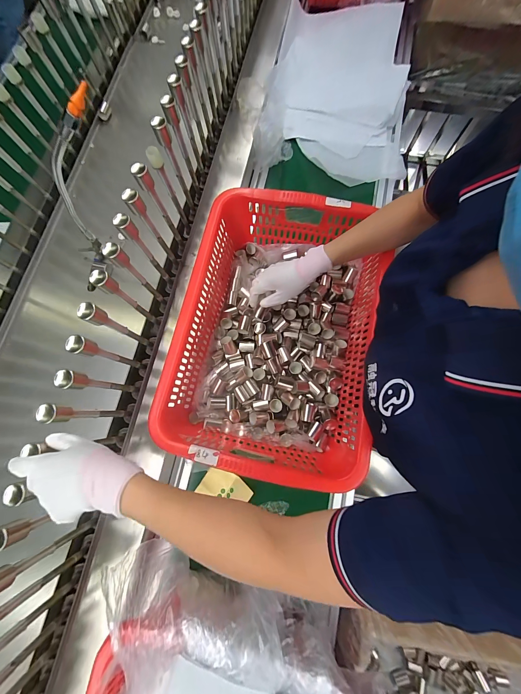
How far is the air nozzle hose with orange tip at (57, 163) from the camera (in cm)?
46.1
